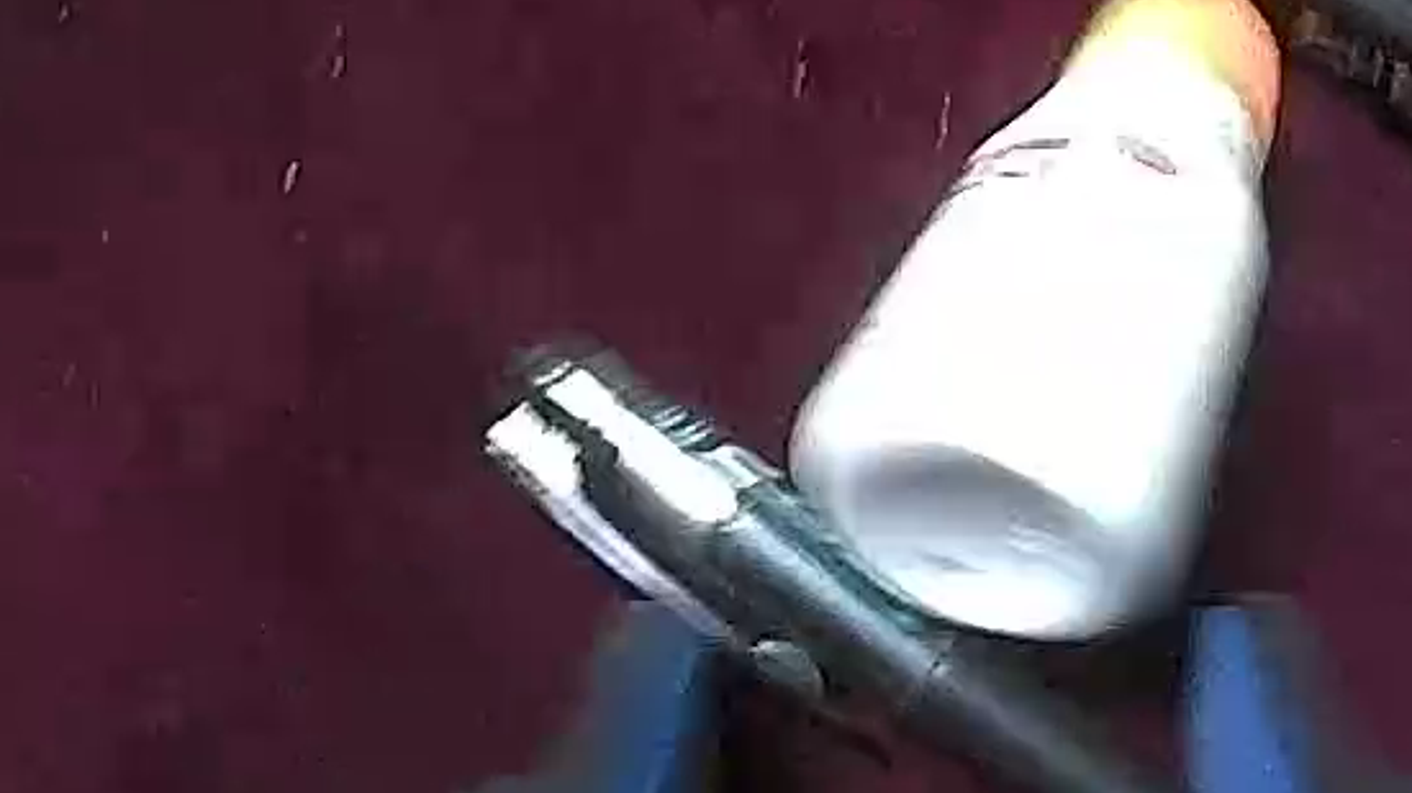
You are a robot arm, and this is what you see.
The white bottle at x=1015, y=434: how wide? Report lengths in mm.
28 millimeters.
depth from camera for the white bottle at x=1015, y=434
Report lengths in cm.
11.4 centimeters.
